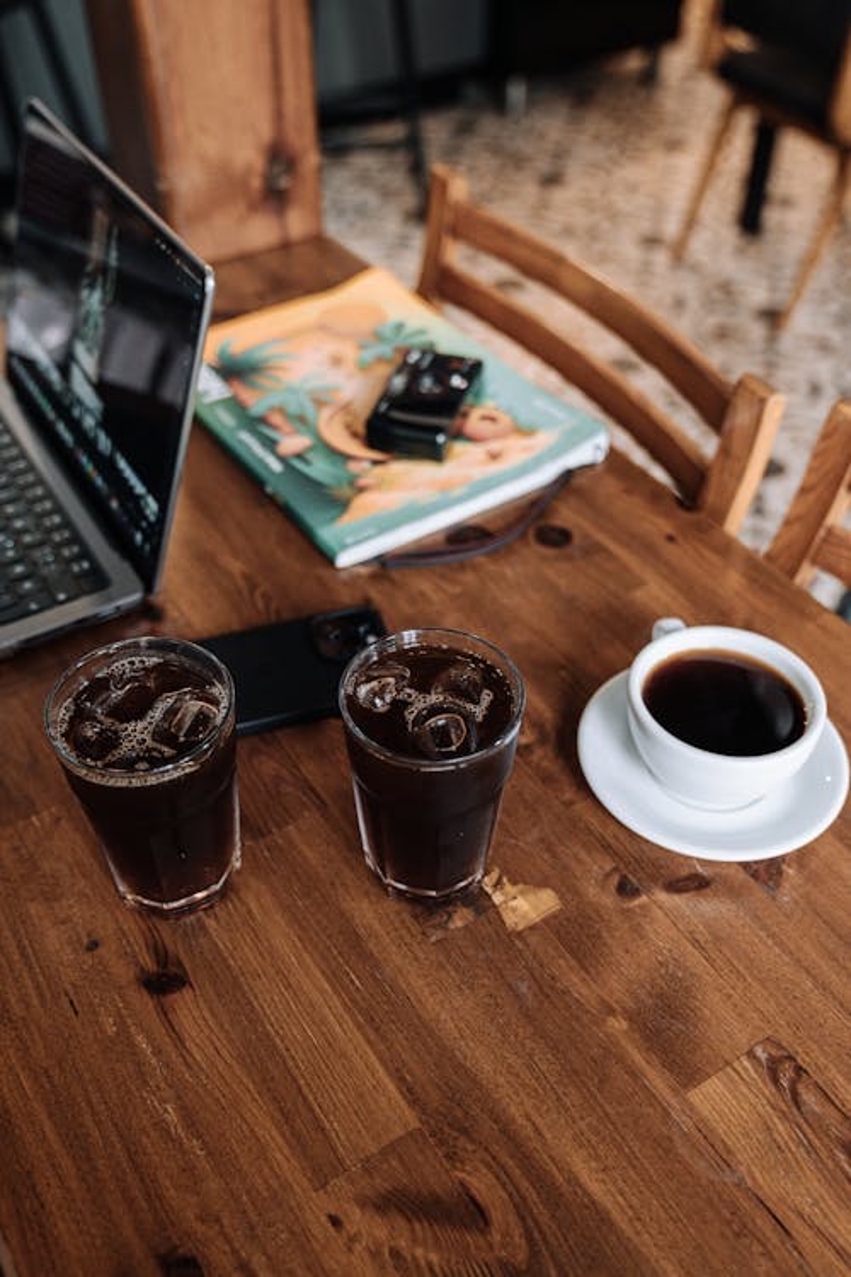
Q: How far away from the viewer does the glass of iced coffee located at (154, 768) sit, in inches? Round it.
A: Depth: 31in.
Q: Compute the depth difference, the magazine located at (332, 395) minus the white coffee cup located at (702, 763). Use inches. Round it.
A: Approximately 11in.
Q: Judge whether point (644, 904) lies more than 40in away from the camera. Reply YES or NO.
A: NO
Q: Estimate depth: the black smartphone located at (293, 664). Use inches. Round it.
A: Looks like 37in.
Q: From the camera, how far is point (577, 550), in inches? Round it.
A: Maybe 40in.
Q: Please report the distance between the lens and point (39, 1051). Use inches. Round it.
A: That's 31in.
